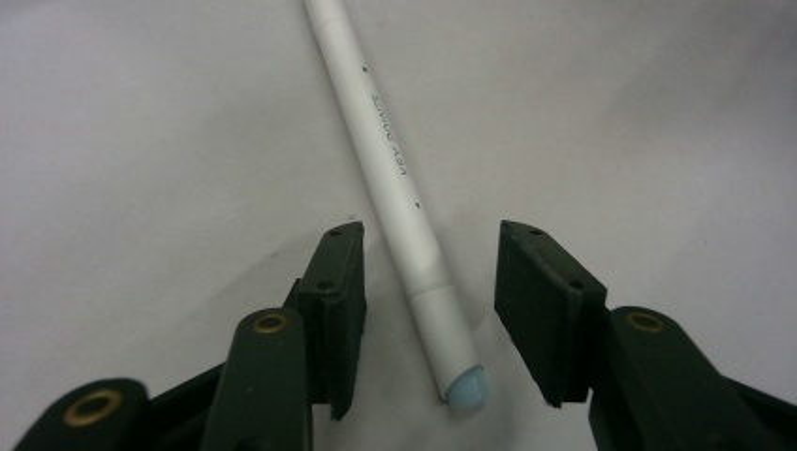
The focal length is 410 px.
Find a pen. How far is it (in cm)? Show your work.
Location: (395, 188)
Edges: (376, 210), (419, 195)
Span in pixels = √((419 − 376)² + (210 − 195)²) = 46 px
Actual span ≈ 1.2 cm
Depth = focal length × actual span / span in pixels = 410 × 1.2 / 46 = 10.7 cm
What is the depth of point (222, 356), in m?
0.102
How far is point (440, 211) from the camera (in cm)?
12.4
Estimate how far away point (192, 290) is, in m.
0.106
